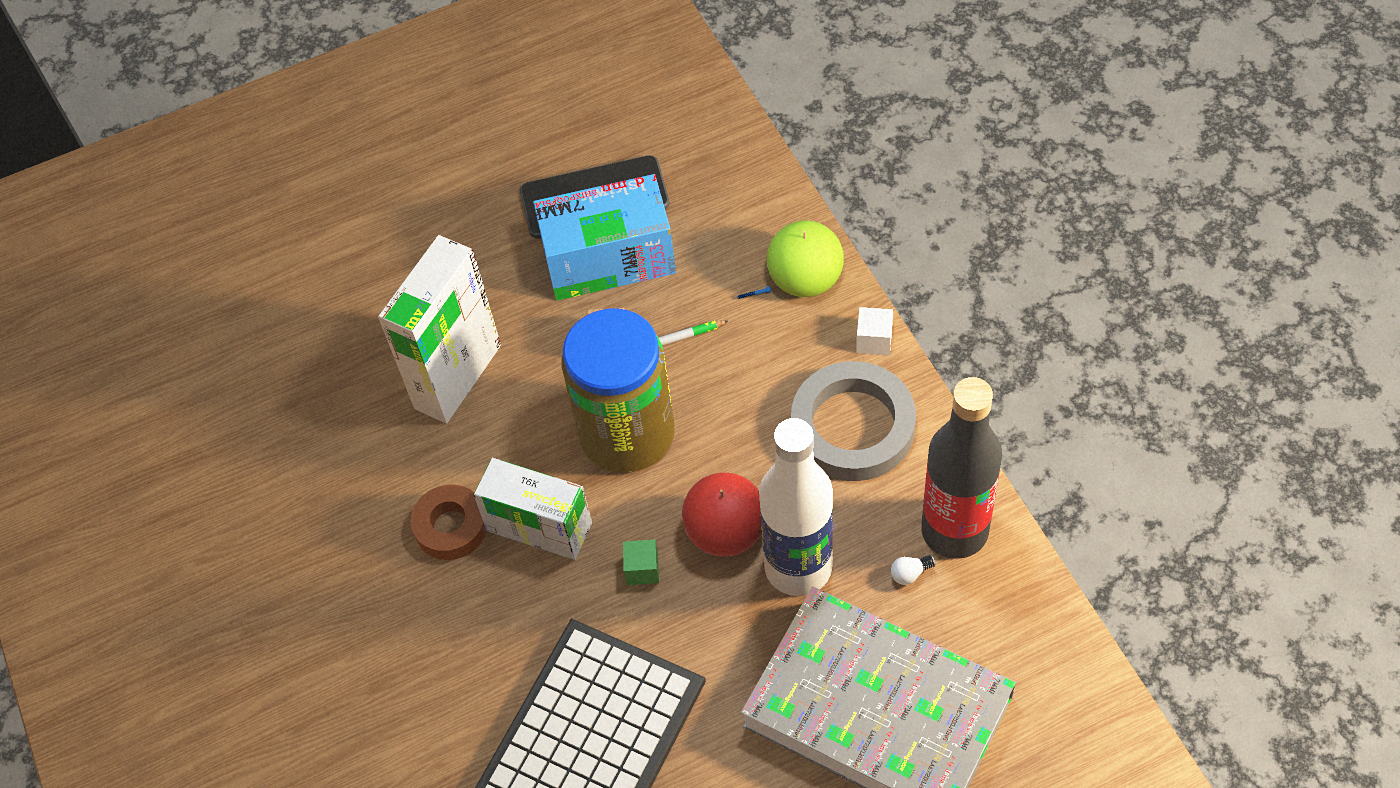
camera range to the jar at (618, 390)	1.49 metres
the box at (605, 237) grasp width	0.12 metres
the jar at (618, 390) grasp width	0.09 metres
